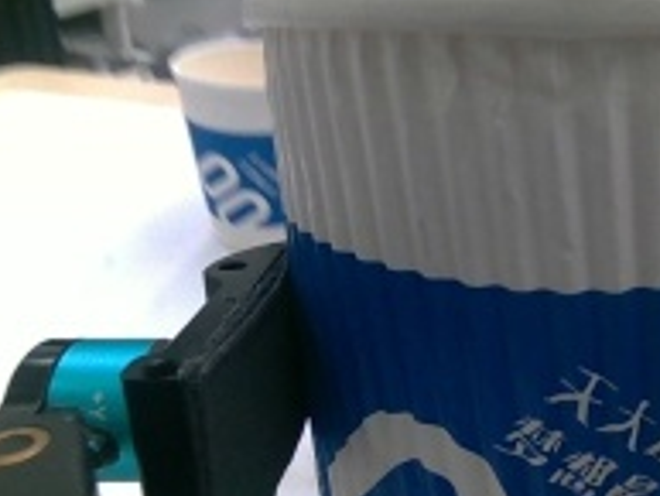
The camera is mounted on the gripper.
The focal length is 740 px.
Please report the distance between the lens and the point at [18, 343]. Roughly 0.336 m.
Please report the distance between the lens and the point at [480, 432]. Roughly 0.069 m.
Please report the distance between the lens and the point at [456, 415]. Roughly 0.070 m.
Please report the distance between the lens and the point at [200, 131]. Roughly 0.371 m.
Please report the distance between the lens and the point at [213, 107]. Roughly 0.358 m.
Please report the distance between the lens and the point at [624, 347]. Roughly 0.061 m.
Check whether the distance from the camera to the point at [453, 18] is below 0.027 m. Write 1 for yes and 0 for no. 0
